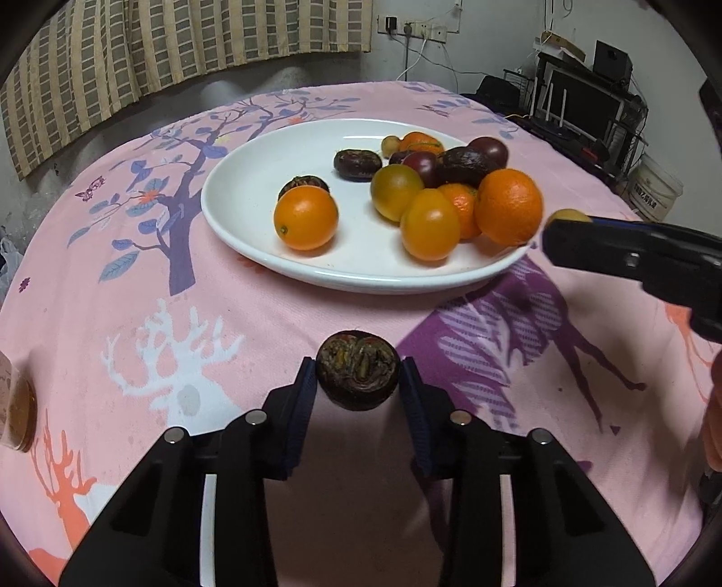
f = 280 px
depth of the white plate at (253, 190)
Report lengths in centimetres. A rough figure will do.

21 centimetres.

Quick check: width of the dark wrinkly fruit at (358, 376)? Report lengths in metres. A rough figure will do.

0.04 metres.

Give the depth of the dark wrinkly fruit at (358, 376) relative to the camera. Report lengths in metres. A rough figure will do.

0.11 metres.

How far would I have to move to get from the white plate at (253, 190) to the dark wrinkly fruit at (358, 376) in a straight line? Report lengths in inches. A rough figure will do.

7 inches.

